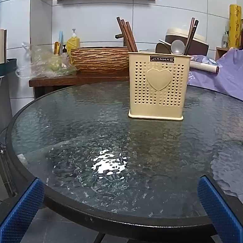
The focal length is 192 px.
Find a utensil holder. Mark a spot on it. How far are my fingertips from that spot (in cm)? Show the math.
Where the fingertips would meet: pixel (121, 171), depth ≈ 13.1 cm
Utensil holder: pixel (159, 85), depth ≈ 42.3 cm
Forward = object depth − fingertip depth = 42.3 − 13.1 = 29.2 cm
Right of the fingertips ≈ 8.5 cm
Down from the fingertips ≈ -11.7 cm
Straight-line distance = √(forward² + right² + down²) = √(29.2² + 8.5² + (-11.7)²) = 32.6 cm
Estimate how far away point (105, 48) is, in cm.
93.2
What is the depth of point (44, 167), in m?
0.280
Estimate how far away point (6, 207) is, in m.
0.074
